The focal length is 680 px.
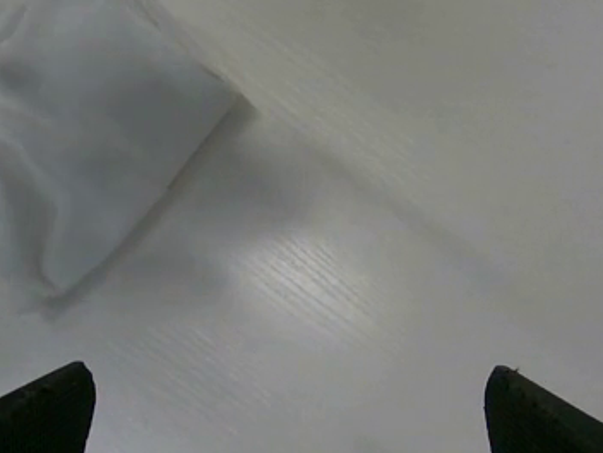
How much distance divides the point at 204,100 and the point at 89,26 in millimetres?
94

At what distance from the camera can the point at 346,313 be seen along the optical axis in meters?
0.365

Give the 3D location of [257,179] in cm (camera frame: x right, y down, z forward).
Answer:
(-2.5, -2.6, 39.1)

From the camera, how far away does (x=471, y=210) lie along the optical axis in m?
0.363

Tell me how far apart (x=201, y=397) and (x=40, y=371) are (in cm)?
10.2

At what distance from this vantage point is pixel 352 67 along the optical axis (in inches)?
15.48

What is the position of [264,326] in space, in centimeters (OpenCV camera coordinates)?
(-2.0, 5.6, 37.3)

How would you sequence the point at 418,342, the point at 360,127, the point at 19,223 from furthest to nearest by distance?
the point at 19,223 → the point at 360,127 → the point at 418,342

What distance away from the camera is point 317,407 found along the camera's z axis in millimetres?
358

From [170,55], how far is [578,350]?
0.942 feet

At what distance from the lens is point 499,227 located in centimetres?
35.8

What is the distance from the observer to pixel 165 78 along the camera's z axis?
41.5 cm

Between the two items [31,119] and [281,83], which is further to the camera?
[31,119]

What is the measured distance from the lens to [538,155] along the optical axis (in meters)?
0.362

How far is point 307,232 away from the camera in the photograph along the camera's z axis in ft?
1.242

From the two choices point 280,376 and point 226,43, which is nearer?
point 280,376

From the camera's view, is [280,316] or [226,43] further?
[226,43]

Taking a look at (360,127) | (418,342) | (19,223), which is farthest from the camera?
(19,223)

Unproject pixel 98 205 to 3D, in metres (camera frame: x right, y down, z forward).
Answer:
(-0.122, -0.012, 0.408)

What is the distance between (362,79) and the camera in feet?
1.281

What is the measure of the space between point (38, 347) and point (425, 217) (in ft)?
0.787

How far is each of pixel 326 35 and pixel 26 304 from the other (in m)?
0.239

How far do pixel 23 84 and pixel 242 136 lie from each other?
0.494 ft
